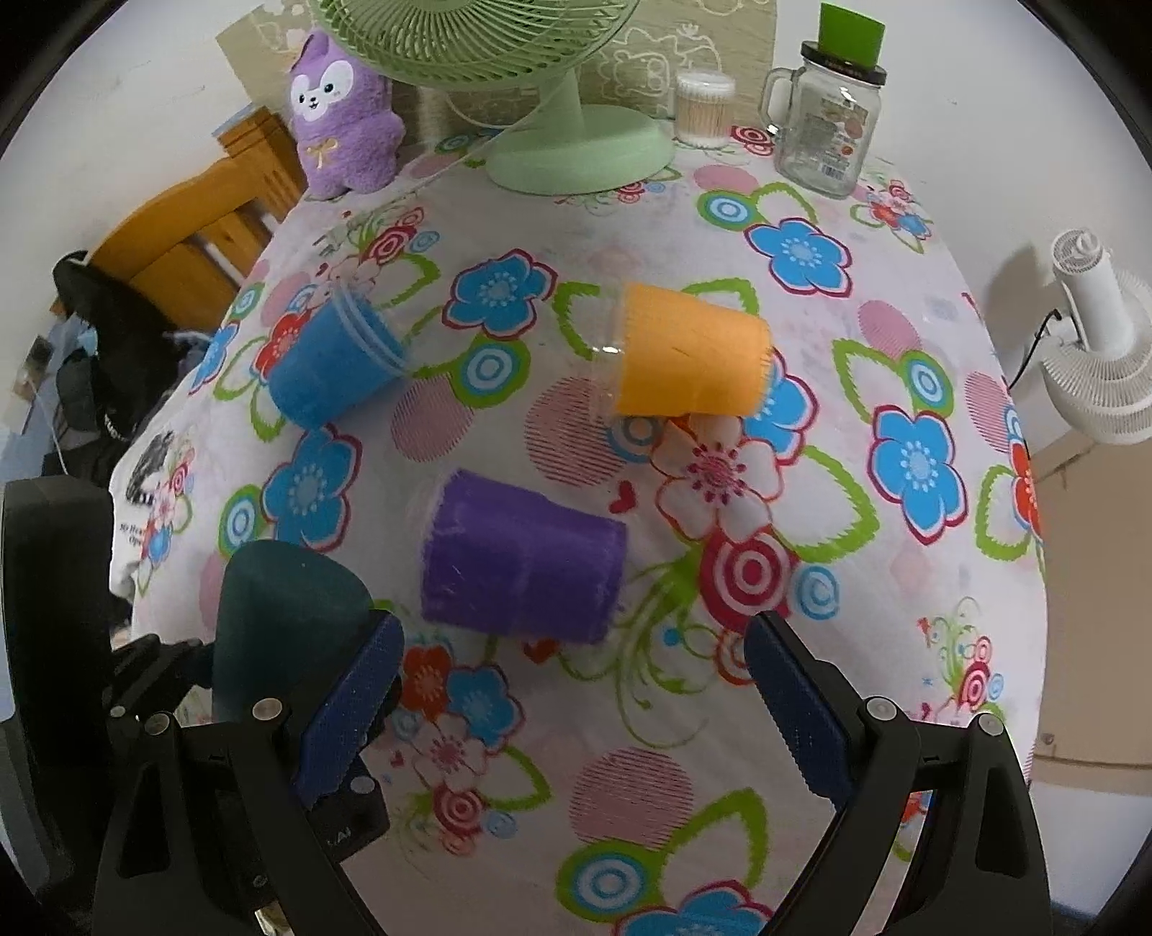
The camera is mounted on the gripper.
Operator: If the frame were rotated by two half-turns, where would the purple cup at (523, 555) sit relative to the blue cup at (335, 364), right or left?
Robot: Right.
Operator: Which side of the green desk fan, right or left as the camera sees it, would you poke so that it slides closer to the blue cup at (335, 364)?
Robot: Right.
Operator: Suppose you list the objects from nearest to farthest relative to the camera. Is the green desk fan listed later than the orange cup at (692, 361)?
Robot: Yes.
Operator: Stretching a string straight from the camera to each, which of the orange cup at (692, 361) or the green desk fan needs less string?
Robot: The orange cup.
